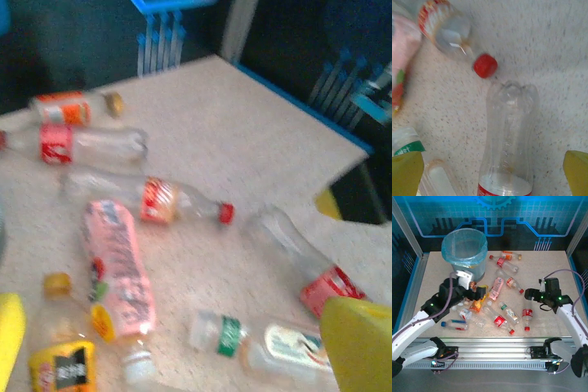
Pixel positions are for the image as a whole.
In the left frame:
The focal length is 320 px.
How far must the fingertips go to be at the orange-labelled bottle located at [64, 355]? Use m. About 0.236m
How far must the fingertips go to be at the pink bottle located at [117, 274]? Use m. About 0.252m
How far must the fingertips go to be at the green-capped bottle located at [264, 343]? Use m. About 0.264m
